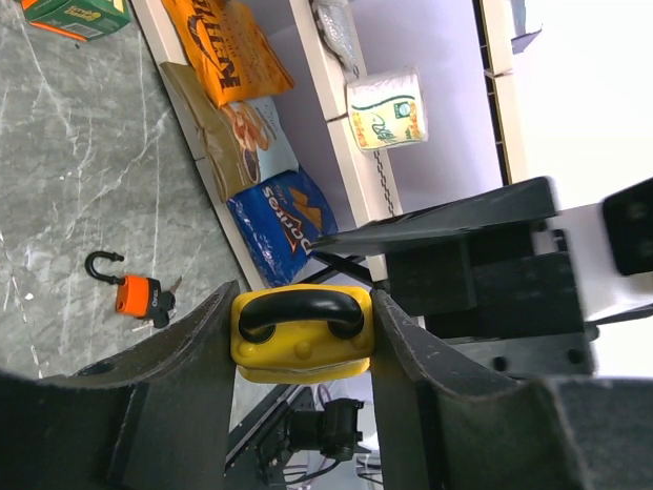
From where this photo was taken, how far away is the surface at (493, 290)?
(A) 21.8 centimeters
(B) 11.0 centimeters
(A)
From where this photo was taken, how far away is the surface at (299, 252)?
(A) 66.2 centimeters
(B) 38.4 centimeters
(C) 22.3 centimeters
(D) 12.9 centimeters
(A)
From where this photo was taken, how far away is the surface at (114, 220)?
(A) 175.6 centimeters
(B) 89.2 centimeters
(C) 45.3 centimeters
(C)
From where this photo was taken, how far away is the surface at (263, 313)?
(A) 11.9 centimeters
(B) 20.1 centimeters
(A)
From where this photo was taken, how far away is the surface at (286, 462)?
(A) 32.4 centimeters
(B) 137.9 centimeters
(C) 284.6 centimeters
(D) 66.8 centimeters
(D)
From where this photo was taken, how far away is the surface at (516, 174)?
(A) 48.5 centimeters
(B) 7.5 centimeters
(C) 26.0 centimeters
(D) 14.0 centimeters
(A)
